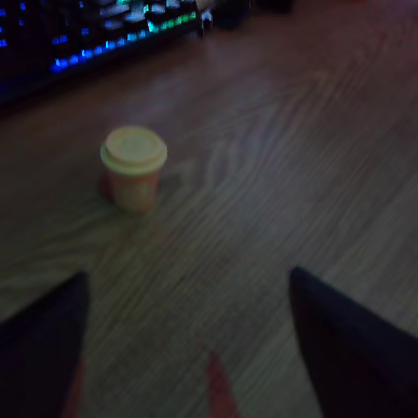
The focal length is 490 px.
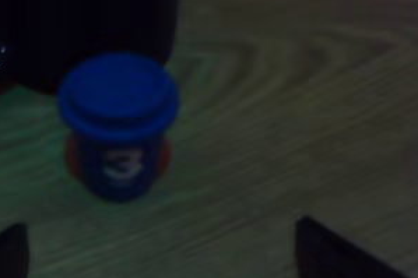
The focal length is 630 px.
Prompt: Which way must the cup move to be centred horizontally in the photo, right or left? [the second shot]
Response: right

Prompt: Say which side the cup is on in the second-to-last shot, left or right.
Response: left

